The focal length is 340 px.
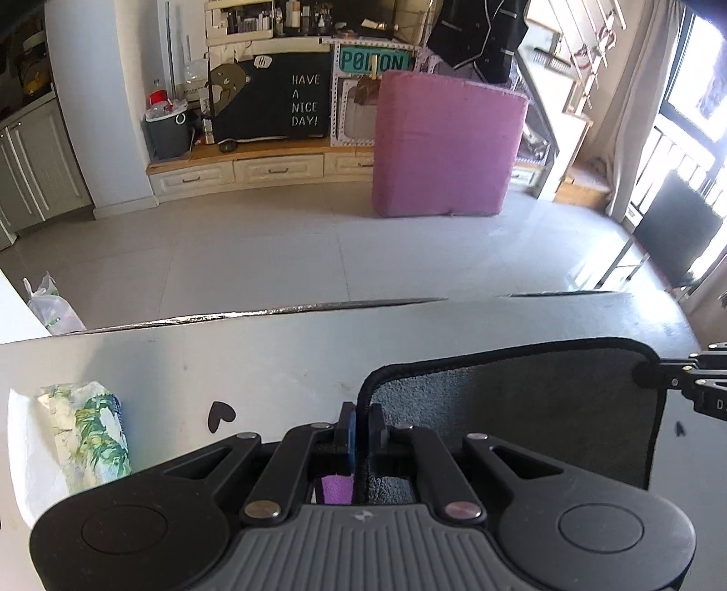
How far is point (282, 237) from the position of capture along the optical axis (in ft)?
4.980

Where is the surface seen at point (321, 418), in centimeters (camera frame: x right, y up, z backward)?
(-3.7, -7.9, -30.1)

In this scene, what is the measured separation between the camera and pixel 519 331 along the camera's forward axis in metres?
0.380

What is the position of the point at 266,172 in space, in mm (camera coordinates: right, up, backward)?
(-515, 852, -1635)

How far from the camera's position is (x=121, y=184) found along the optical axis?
1440mm

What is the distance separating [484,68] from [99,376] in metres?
1.845

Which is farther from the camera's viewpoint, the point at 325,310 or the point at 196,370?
the point at 325,310

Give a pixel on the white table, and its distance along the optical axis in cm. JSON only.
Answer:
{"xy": [255, 358], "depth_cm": 32.8}

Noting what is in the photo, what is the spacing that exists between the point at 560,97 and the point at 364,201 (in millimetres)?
1379

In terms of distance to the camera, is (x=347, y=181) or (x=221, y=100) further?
(x=347, y=181)

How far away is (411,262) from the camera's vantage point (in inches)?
59.09

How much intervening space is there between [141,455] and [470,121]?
169.6 centimetres

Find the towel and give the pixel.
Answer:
(513, 418)

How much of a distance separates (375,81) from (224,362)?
5.142 feet

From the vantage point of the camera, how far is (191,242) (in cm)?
145.8

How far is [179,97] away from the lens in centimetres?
141.5

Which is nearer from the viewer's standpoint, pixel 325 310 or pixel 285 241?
pixel 325 310

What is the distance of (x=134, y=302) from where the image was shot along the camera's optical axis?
1238 millimetres

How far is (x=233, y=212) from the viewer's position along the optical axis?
1.602 metres
